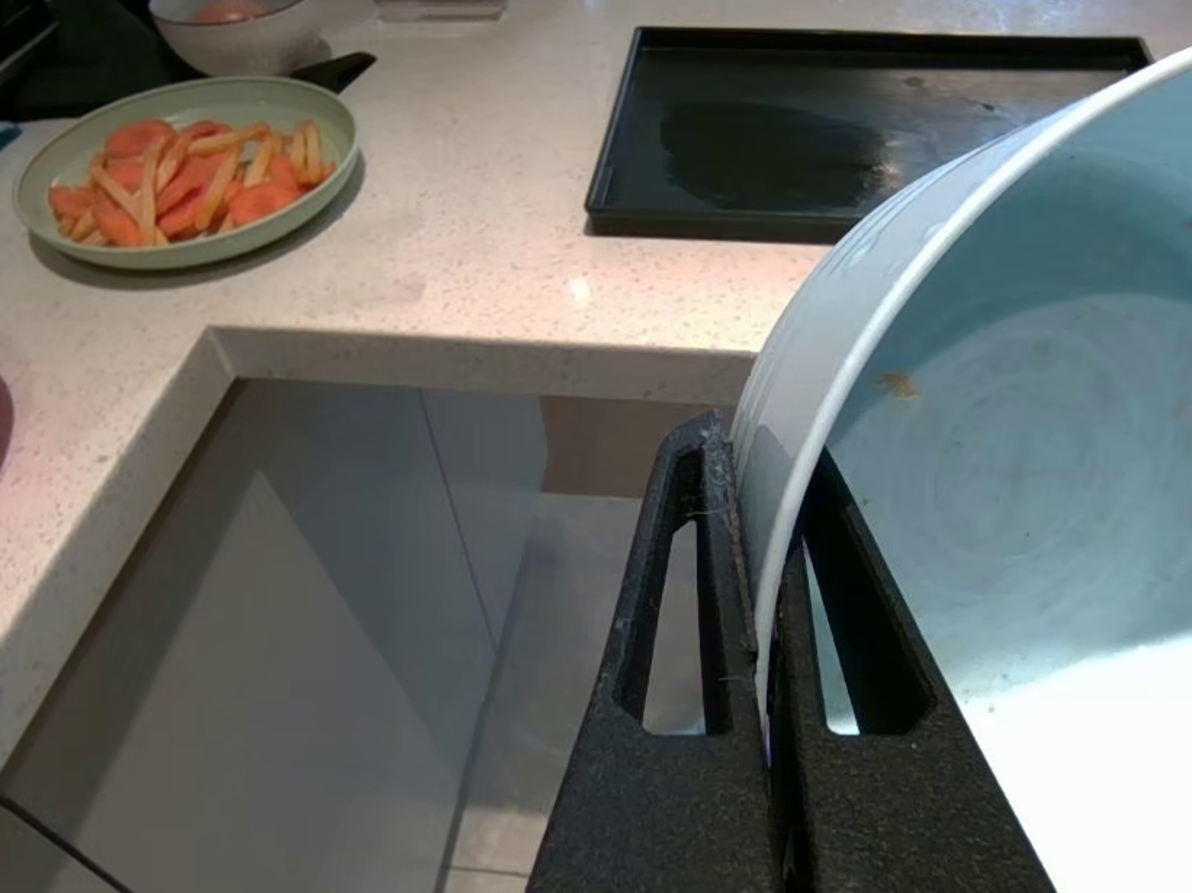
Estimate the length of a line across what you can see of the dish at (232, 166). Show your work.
True size ≈ 19.2 cm
Endpoints: (14, 206), (356, 144)
Size in the image = sqrt((356 - 14)^2 + (206 - 144)^2) = 348 px
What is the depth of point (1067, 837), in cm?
19.8
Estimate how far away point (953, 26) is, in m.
0.731
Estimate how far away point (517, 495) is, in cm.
121.1
